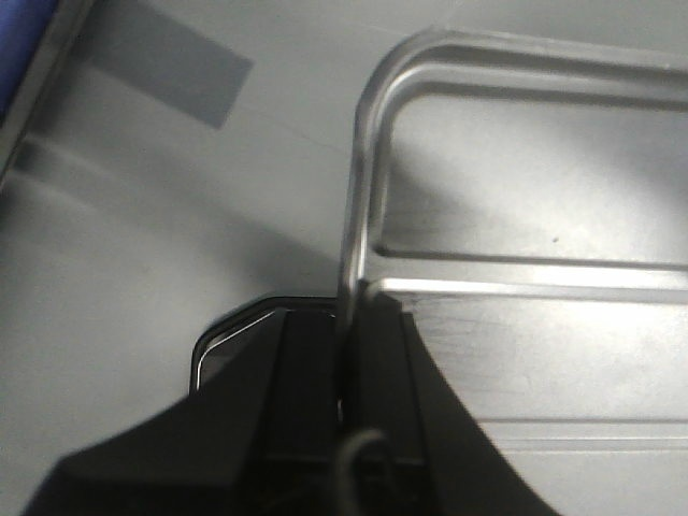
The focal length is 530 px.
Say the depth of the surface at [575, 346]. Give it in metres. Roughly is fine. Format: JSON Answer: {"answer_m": 0.15}
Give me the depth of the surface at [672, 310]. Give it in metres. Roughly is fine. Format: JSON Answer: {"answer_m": 0.15}
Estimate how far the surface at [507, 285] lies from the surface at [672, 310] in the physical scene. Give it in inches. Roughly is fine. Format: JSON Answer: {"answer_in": 2}
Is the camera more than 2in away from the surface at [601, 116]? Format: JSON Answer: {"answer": true}
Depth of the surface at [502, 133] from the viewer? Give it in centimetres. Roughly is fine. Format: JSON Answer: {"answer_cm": 14}
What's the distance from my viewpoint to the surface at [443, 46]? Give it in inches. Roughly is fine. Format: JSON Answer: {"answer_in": 5}
